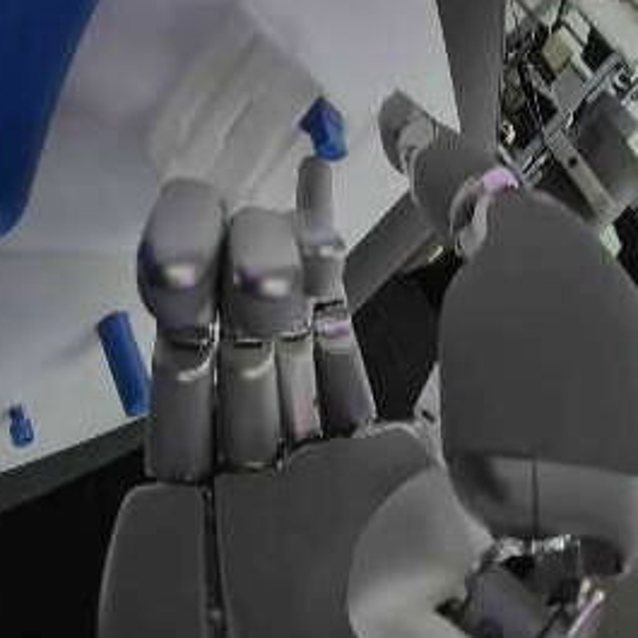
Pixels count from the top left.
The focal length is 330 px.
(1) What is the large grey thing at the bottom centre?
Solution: Hand
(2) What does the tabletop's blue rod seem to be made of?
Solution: Plastic, by the look of it
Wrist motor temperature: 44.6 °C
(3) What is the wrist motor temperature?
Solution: 44.6 °C
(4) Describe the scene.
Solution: A grey robotic hand with several fingers and a thumb is held over a white surface. A few blue objects rest on the surface, and a large blue shape shows at the upper left. Cluttered equipment is visible in the upper right.
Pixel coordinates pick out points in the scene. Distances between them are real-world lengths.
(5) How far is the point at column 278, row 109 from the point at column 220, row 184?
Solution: 3.5 cm
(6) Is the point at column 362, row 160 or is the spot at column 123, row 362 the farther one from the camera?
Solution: The point at column 362, row 160
